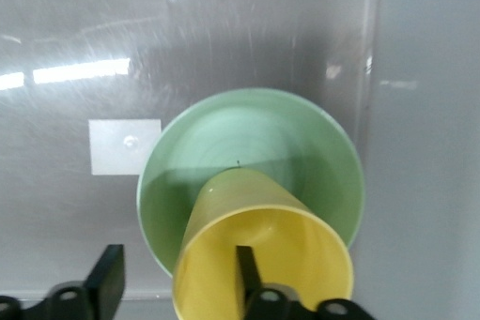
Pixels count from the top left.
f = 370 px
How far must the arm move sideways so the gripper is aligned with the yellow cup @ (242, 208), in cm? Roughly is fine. Right: 3 cm
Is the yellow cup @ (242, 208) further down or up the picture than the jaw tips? Up
